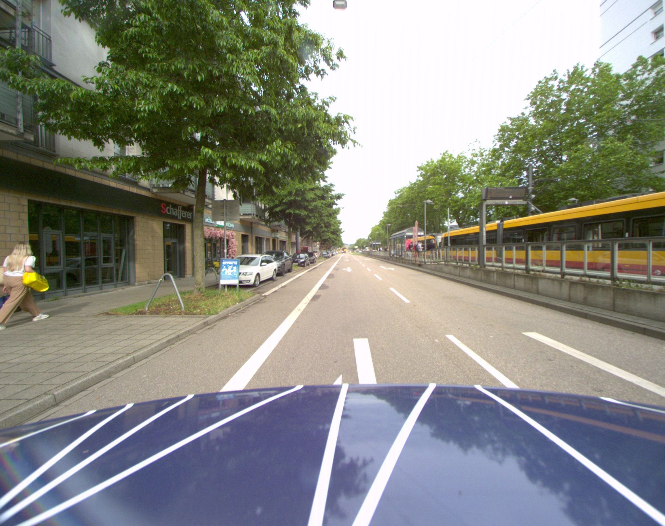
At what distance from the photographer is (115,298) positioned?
30.9ft

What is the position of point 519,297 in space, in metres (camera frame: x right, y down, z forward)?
(5.40, 1.00, 7.15)

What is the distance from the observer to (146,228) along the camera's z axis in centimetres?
1202

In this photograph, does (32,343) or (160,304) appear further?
(160,304)

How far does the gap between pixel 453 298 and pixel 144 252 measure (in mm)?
12918

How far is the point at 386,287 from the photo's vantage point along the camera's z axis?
37.4 ft

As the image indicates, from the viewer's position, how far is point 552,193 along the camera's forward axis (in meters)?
28.6

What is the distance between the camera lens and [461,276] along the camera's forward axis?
11.6m

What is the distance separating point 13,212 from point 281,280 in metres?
10.3

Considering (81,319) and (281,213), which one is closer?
(81,319)

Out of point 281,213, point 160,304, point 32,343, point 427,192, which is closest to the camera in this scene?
point 32,343

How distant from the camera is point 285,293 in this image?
10950mm

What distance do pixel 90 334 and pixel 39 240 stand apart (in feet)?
17.6

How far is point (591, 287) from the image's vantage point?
5424 mm

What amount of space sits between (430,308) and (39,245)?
11.9 m

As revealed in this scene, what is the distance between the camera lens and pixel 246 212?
21.6 m

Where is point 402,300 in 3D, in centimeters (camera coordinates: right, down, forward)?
(233, 122, 839)

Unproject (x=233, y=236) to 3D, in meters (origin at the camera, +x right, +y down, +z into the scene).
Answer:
(-7.69, -2.08, 20.72)

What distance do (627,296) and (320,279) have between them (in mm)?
12513

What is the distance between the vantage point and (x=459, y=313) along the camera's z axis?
6.45 metres

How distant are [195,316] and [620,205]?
52.3ft

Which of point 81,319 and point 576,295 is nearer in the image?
point 576,295

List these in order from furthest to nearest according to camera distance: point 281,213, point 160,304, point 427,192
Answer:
point 427,192 → point 281,213 → point 160,304
